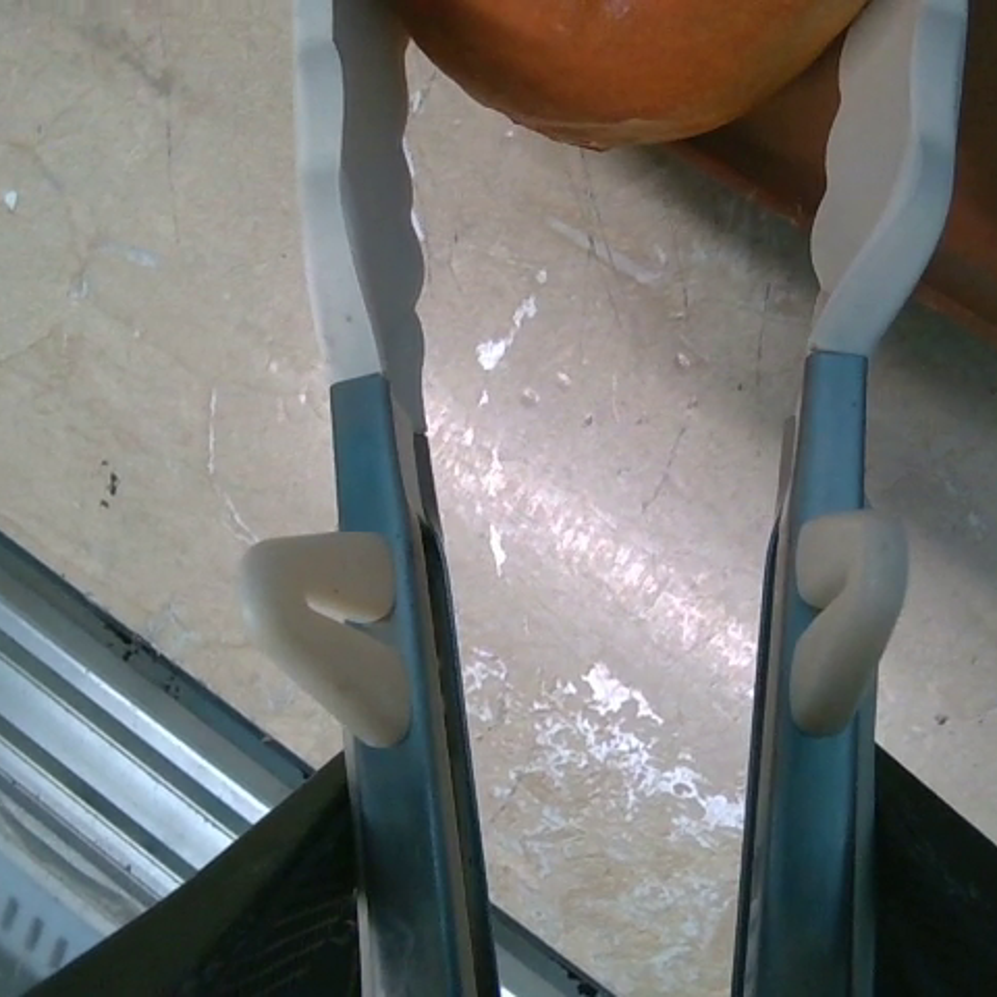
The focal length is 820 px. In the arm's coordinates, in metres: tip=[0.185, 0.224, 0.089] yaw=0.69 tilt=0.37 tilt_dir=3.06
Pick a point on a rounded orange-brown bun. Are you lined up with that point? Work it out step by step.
Rounded orange-brown bun: at (599, 73)
Where the gripper would land: (716, 561)
Offset right in the image ~ -0.007 m
Offset up in the image ~ 0.081 m
Image right, in the arm's axes = (cos(yaw), sin(yaw)) = (cos(0.69), sin(0.69)) = (0.771, 0.637)
Image up, in the arm's axes = (-sin(yaw), cos(yaw)) = (-0.637, 0.771)
Move = offset right * image right + offset up * image up = -0.007 * (0.771, 0.637) + 0.081 * (-0.637, 0.771) = (-0.057, 0.058) m
New position = tip + move = (0.185, 0.224) + (-0.057, 0.058) = (0.128, 0.282) m
Length of the move = sqrt((-0.057)**2 + 0.058**2) = 0.081 m
Lined up (within 0.02 m)? 0.081 >= 0.02, so no
